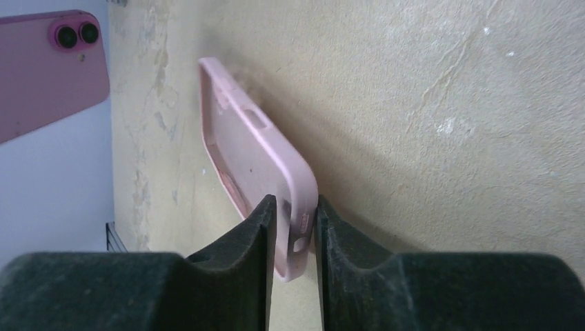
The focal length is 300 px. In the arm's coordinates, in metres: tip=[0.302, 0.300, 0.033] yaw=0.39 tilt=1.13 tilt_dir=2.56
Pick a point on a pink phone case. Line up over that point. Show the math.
Pink phone case: at (54, 78)
Going straight down, the gripper lands at: (324, 197)
Gap right in the image ~ -0.156 m
Gap up in the image ~ 0.076 m
Image right, in the arm's axes = (cos(yaw), sin(yaw)) = (cos(0.39), sin(0.39)) = (0.925, 0.380)
Image up, in the arm's axes = (-sin(yaw), cos(yaw)) = (-0.380, 0.925)
Move = gap right * image right + gap up * image up = -0.156 * (0.925, 0.380) + 0.076 * (-0.380, 0.925) = (-0.173, 0.011) m
New position = tip + move = (0.302, 0.300) + (-0.173, 0.011) = (0.129, 0.311) m
Length of the move = sqrt((-0.173)**2 + 0.011**2) = 0.173 m
Lined up to begin with (within 0.02 m)? 0.173 >= 0.02, so no
